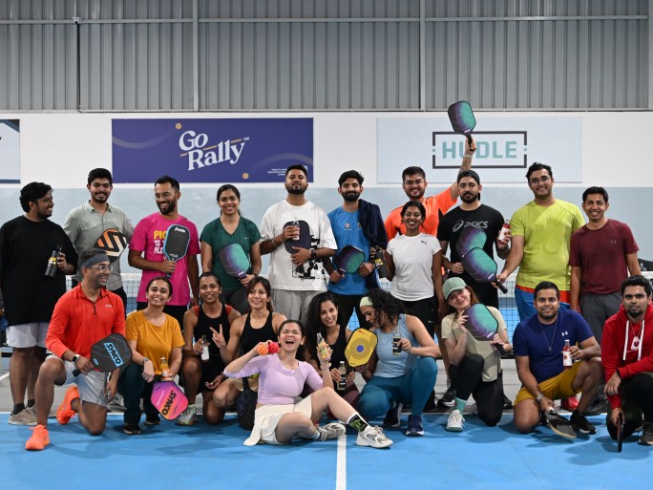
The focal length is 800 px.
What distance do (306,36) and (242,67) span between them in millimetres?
1417

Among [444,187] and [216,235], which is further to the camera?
[444,187]

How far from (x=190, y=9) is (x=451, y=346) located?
11.2 metres

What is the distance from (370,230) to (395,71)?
360 inches

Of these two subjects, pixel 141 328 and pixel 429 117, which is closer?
pixel 141 328

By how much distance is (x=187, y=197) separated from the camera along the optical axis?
15266 mm

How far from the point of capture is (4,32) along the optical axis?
51.9ft

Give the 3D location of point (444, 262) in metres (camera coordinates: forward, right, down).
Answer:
(7.26, 1.07, 0.16)

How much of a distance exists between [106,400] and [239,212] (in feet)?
6.93

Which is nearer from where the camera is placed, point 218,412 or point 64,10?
point 218,412

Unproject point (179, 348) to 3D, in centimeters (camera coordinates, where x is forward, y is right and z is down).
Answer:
(659, -121, 85)

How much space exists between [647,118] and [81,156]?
35.9ft

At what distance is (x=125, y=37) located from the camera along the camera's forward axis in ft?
51.8

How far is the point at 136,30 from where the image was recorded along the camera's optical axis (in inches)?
621

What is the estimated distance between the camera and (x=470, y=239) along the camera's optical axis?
6.98m

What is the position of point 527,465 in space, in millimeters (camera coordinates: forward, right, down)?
(5494, 1380, 1514)

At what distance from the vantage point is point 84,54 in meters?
15.8

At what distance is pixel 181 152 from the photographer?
602 inches

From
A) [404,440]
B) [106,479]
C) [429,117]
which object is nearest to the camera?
[106,479]

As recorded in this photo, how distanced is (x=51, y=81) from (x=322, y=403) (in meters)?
11.9

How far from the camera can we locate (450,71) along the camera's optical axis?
15.7 m

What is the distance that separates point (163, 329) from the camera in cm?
660

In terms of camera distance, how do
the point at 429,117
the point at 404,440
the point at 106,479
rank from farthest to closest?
the point at 429,117 > the point at 404,440 > the point at 106,479
